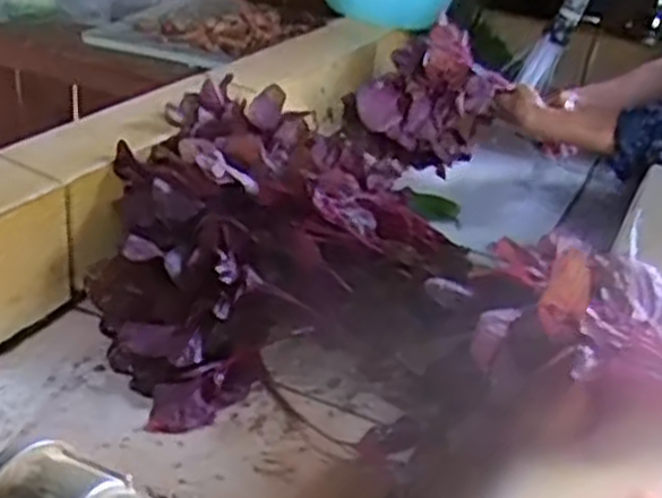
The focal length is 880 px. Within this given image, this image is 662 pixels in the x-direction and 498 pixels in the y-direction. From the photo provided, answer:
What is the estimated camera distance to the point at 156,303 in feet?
2.730

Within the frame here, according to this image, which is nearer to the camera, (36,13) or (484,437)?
(484,437)

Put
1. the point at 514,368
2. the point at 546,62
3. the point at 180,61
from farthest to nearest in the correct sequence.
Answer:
the point at 180,61 > the point at 546,62 > the point at 514,368

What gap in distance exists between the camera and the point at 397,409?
82.9 centimetres

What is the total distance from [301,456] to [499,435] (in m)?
0.204

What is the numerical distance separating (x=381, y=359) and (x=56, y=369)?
0.320 meters

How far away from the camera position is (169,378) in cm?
79.8

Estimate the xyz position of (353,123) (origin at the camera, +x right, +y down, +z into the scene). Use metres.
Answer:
(0.031, -0.173, 1.228)

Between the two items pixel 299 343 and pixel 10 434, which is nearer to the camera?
pixel 10 434

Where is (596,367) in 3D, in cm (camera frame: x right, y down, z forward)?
(16.7, 7.5, 55.9)

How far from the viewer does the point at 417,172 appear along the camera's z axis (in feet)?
4.261

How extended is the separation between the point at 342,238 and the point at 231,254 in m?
0.151

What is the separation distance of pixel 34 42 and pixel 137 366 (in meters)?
1.146

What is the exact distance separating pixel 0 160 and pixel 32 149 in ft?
0.150

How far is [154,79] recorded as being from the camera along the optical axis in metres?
1.658

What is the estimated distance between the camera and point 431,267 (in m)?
0.997

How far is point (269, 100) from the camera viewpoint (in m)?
1.029

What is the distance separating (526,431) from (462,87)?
0.698 metres

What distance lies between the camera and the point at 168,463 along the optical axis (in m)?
0.735

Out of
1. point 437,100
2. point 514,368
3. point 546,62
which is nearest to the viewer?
point 514,368

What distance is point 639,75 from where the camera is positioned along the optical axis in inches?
57.04

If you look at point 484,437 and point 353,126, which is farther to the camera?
point 353,126

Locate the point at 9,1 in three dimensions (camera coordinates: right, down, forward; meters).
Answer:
(-0.638, -0.490, 1.745)
